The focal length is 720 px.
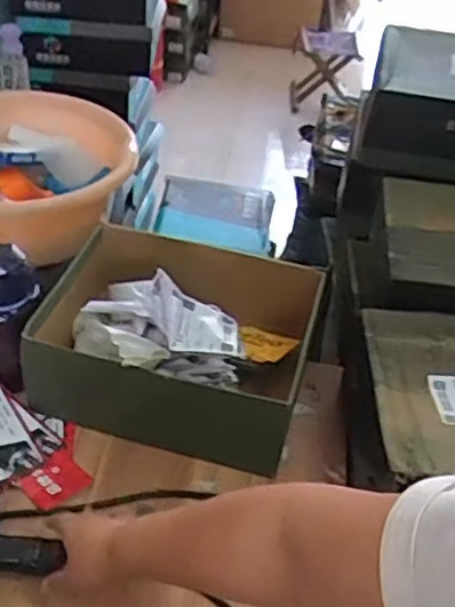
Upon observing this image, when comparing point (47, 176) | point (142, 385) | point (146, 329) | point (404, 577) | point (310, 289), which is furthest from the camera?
point (47, 176)

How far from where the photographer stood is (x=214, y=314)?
85.2 centimetres

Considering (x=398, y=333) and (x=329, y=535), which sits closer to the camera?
(x=329, y=535)

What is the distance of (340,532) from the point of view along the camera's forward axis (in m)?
0.416

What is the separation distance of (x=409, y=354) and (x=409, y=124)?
17.06 inches

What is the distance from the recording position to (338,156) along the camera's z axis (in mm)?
1643

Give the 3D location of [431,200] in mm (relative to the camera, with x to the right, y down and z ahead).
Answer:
(290, -146, 1063)

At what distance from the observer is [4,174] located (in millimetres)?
1268

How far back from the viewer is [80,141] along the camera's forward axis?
1398 mm

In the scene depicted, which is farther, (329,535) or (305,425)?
(305,425)

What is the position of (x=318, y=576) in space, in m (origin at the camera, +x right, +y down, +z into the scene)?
(0.052, 0.157, 0.412)

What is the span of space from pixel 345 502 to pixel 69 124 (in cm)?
111.8

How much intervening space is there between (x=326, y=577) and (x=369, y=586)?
0.031 m

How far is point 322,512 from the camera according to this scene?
43.0 cm

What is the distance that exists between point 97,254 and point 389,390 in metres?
0.441

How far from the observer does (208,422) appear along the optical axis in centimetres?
81.7

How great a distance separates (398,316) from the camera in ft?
2.960

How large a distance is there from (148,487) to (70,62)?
1.381 metres

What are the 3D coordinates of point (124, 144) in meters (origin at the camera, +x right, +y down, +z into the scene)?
(-0.194, -0.296, 1.359)

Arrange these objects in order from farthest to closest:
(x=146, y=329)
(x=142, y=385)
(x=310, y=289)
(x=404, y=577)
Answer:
(x=310, y=289)
(x=146, y=329)
(x=142, y=385)
(x=404, y=577)

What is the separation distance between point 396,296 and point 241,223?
1055 mm

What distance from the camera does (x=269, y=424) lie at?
80.0 centimetres
